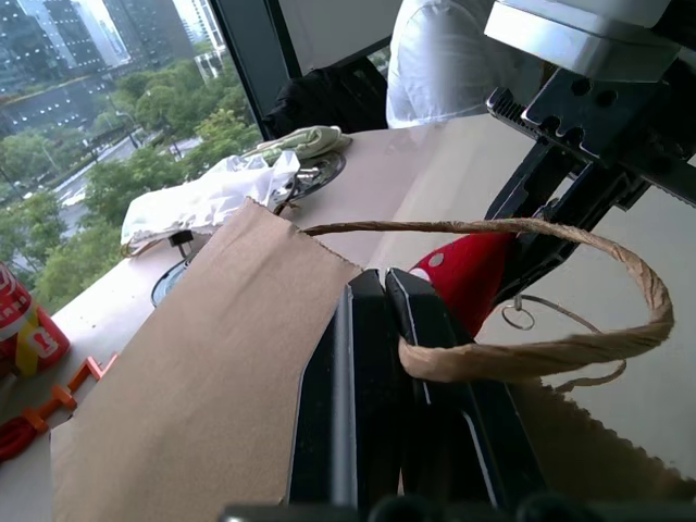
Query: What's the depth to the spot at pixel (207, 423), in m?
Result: 0.118 m
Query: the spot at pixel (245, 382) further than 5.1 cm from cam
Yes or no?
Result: Yes
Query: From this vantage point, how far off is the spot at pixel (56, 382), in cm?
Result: 40.4 cm
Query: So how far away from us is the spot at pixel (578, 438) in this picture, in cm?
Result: 7.5 cm
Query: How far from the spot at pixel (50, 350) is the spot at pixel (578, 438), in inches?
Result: 19.4 in
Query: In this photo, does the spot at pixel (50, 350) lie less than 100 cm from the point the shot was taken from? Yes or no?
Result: Yes
